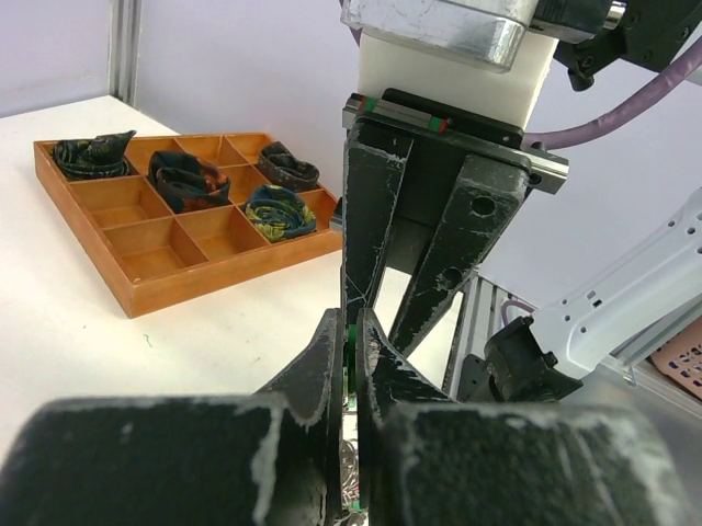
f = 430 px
I want the one farther from the camera, the spot at 428,358 or the spot at 127,369.
Options: the spot at 428,358 | the spot at 127,369
-> the spot at 428,358
Pick the nearer of the spot at 199,173 and the spot at 663,344.
Options: the spot at 663,344 | the spot at 199,173
-> the spot at 199,173
Report the depth value at the spot at 432,168.
Options: 31 centimetres | 15 centimetres
-> 15 centimetres
I want to know how far the spot at 338,144 is from the camera.
Options: 155 centimetres | 72 centimetres | 15 centimetres | 33 centimetres
-> 72 centimetres
what depth is the spot at 282,174 at
Options: 125 centimetres | 16 centimetres | 62 centimetres | 31 centimetres
-> 62 centimetres
The spot at 432,168 is how far from the spot at 663,344?
Options: 188 centimetres | 121 centimetres | 78 centimetres
-> 78 centimetres
